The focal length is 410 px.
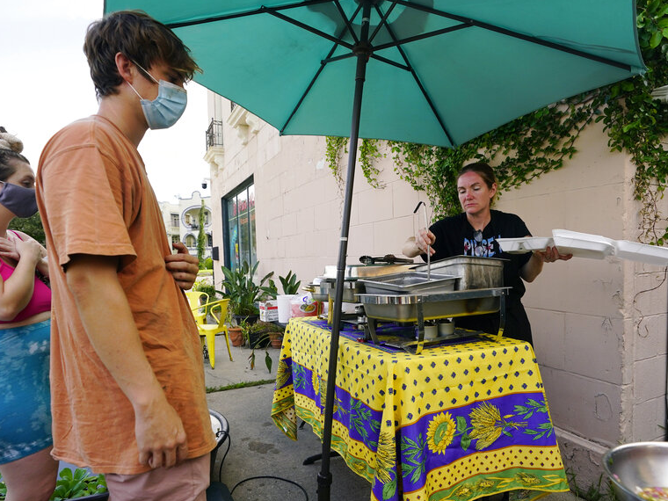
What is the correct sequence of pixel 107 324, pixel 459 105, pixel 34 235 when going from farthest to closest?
pixel 34 235 → pixel 459 105 → pixel 107 324

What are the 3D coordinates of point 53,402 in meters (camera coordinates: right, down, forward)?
(-0.83, 0.45, 1.25)

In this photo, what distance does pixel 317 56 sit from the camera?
2.37m

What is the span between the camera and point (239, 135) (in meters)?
9.99

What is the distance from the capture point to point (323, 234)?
19.4 ft

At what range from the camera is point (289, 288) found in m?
6.29

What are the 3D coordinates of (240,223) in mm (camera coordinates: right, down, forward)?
(-2456, -697, 11099)

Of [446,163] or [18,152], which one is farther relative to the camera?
[446,163]

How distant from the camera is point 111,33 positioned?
4.16 ft

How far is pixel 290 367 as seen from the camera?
273cm

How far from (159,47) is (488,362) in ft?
5.36

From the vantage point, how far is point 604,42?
5.14 feet

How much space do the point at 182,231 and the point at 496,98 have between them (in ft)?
157

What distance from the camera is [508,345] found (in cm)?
172

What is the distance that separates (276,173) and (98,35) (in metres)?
6.41

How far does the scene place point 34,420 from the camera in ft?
5.38

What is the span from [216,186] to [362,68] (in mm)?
12235

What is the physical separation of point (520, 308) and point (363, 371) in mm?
1067

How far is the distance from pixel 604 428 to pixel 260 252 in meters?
7.45

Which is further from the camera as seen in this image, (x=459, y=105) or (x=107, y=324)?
(x=459, y=105)

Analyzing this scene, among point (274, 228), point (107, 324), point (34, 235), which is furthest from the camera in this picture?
point (34, 235)

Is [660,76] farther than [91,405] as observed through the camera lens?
Yes

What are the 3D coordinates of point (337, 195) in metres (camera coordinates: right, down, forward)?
(0.06, -0.73, 5.51)
